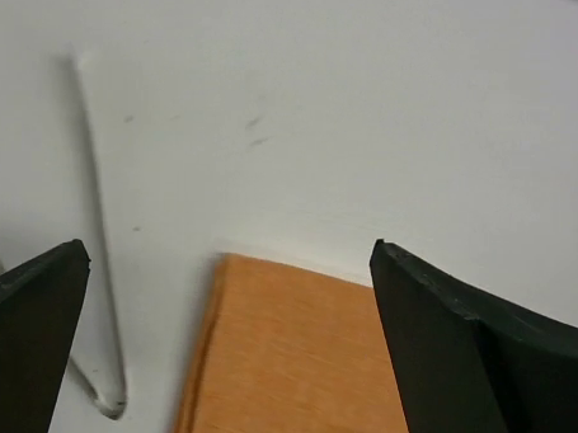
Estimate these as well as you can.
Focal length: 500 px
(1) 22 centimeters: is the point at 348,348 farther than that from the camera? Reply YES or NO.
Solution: YES.
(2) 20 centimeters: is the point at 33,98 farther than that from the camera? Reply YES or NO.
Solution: YES.
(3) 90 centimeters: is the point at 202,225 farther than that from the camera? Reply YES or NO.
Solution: NO.
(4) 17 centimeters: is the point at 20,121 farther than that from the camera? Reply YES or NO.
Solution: YES.
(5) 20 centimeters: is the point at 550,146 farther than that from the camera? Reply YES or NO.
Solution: YES.
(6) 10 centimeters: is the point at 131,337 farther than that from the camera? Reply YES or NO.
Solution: YES.
